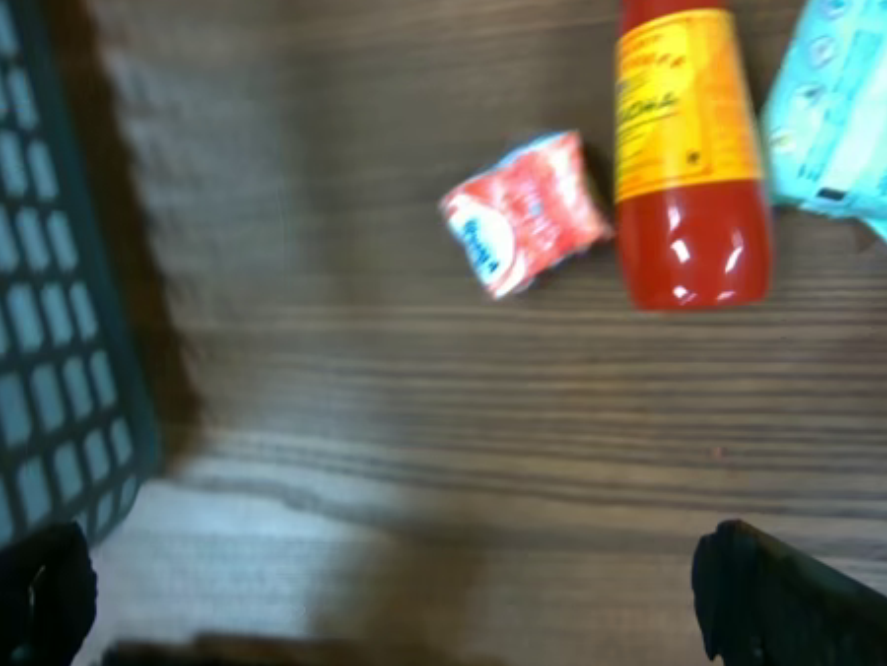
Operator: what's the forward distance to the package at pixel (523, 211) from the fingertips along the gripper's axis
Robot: around 22.0 cm
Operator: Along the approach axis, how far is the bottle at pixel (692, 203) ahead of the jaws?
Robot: around 18.5 cm
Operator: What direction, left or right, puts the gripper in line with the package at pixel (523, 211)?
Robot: right
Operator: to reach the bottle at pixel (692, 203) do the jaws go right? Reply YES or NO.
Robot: YES
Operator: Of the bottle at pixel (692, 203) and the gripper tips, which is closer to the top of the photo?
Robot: the bottle at pixel (692, 203)
